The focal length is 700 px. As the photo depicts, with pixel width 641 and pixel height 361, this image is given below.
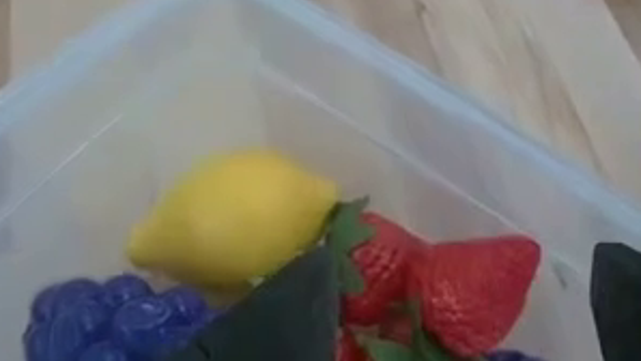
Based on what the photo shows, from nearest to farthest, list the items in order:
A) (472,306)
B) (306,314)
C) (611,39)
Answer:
1. (306,314)
2. (472,306)
3. (611,39)

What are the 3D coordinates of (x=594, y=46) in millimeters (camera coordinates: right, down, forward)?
(129, -63, 314)

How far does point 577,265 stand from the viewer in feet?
0.835

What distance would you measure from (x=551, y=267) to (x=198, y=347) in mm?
205

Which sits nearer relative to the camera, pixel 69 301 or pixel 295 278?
pixel 295 278

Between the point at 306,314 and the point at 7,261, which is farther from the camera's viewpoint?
the point at 7,261

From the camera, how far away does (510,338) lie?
23.7 cm

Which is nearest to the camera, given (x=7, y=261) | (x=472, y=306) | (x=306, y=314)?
(x=306, y=314)

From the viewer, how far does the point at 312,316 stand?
0.085m

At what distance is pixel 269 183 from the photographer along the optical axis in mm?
208

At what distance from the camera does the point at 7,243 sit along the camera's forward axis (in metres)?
0.234

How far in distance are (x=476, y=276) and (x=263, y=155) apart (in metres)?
0.076

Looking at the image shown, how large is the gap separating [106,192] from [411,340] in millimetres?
121

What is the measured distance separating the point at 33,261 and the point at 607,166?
0.710 ft

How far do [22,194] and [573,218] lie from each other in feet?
0.649

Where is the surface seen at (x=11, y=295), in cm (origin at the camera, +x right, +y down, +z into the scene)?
(-9.3, 3.5, 22.5)

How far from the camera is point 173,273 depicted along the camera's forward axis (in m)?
0.216

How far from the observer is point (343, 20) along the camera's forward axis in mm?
301

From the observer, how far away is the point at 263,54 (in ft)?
0.653

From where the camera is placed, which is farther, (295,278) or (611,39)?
(611,39)

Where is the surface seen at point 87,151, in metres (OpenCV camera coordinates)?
(-0.080, -0.010, 0.254)

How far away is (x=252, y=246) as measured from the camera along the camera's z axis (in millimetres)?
201

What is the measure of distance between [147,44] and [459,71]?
0.156m
